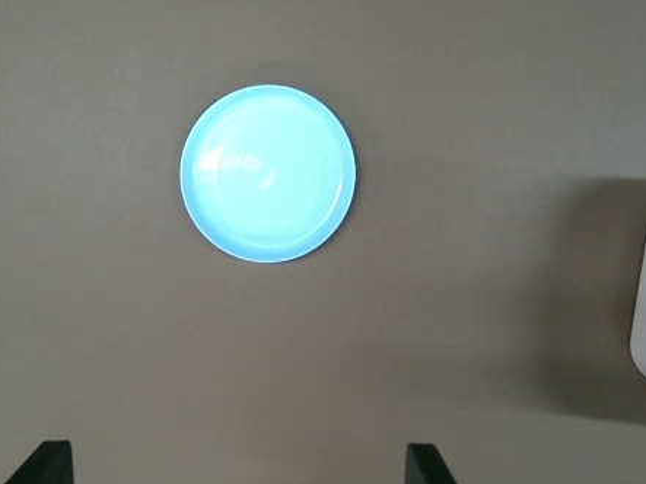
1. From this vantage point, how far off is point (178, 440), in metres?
That's 0.630 m.
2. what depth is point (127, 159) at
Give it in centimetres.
Roughly 61.0 cm from the viewpoint.
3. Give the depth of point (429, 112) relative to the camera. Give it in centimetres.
Approximately 60.8 cm.
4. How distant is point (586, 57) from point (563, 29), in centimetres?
Looks like 3.7 cm.
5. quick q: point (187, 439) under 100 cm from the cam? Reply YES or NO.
YES
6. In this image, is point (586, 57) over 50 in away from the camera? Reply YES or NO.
NO
